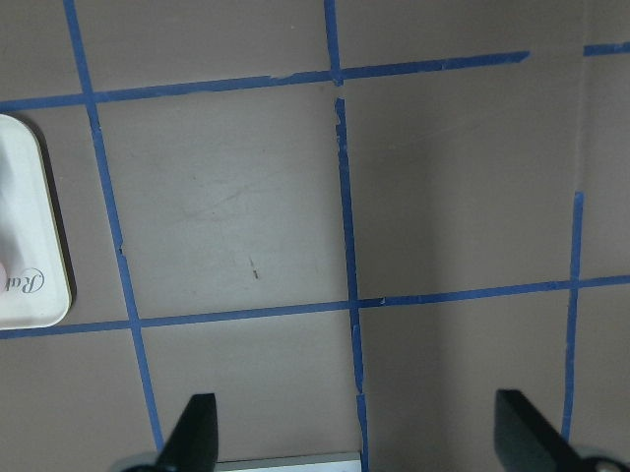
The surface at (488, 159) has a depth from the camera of 46.2cm.
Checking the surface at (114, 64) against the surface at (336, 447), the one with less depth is the surface at (114, 64).
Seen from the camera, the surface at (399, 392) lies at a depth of 53.0cm.
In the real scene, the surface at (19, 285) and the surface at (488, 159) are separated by 51.0cm, point to point.
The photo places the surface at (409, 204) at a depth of 47.3cm.
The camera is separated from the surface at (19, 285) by 48.7cm.
